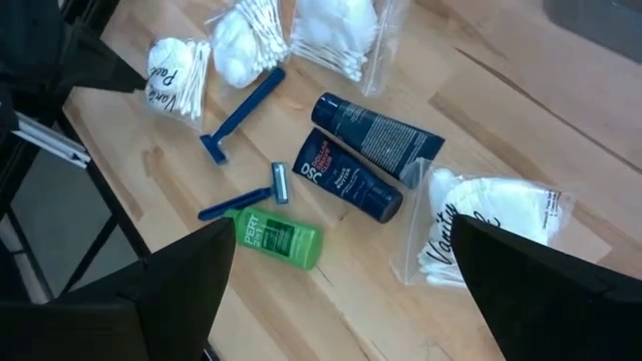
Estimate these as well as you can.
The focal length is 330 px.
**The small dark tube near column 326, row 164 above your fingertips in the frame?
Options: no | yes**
yes

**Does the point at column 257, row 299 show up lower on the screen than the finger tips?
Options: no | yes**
yes

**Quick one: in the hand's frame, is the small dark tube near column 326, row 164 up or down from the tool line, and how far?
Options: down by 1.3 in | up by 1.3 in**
down by 1.3 in

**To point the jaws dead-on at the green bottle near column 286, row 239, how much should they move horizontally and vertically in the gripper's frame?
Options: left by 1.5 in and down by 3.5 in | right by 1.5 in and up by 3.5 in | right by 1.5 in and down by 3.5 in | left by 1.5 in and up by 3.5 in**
left by 1.5 in and down by 3.5 in

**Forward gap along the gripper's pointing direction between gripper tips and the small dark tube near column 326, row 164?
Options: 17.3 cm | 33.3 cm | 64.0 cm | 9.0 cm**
17.3 cm

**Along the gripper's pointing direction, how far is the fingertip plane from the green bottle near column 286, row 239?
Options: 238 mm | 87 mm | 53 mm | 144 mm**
144 mm

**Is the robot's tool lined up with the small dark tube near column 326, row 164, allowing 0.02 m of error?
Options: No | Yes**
No

